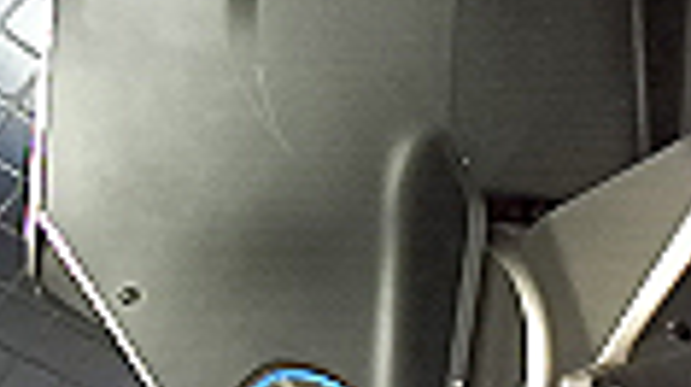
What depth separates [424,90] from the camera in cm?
32.0

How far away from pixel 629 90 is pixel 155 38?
0.348 m

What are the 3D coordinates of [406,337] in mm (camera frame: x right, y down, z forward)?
(36, 84, 304)

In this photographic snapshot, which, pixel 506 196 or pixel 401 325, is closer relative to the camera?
pixel 401 325

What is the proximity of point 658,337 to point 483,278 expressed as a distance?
92 millimetres

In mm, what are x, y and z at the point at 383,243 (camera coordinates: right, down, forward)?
(22, 30, 310)

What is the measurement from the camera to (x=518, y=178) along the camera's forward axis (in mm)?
377

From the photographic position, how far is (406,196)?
30.8 centimetres

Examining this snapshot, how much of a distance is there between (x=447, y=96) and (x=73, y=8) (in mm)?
210

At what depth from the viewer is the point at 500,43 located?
0.377 m

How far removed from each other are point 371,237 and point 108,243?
14.2 cm

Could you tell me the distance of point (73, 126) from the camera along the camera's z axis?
10.30 inches

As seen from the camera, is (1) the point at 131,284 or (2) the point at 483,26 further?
(2) the point at 483,26

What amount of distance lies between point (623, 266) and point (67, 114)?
0.881 ft

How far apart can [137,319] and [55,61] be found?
0.135m

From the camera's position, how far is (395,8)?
0.316 meters

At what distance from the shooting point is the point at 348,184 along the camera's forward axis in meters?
0.306

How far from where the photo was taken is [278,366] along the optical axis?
0.293m

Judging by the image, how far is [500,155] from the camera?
1.223ft

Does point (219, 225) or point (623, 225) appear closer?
point (623, 225)

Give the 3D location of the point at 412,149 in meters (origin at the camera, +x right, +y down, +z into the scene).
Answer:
(0.040, -0.026, 0.313)

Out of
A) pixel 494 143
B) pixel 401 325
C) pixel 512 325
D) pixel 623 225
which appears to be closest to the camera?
pixel 623 225

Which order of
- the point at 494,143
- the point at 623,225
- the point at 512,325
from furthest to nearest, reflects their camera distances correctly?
1. the point at 494,143
2. the point at 512,325
3. the point at 623,225
